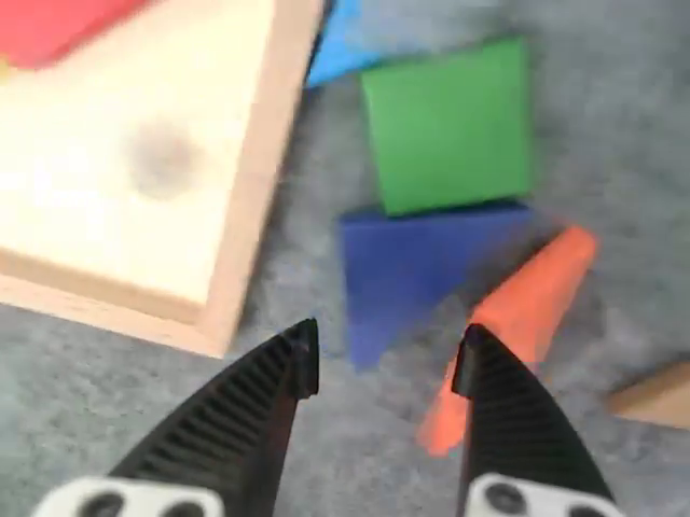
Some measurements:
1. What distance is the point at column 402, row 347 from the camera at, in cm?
14.7
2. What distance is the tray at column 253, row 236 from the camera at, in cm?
12.6
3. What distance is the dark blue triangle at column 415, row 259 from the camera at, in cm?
12.8
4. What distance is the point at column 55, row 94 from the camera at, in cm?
11.8
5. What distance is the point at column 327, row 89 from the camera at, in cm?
11.7
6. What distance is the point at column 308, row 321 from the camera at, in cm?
12.0
